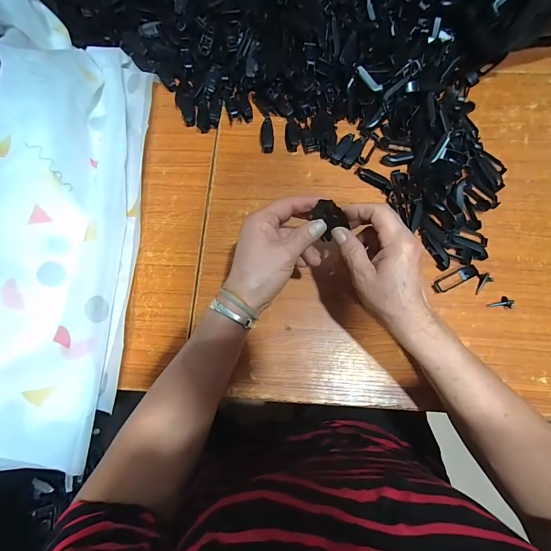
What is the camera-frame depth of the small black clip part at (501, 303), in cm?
39.2
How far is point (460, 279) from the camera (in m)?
0.396
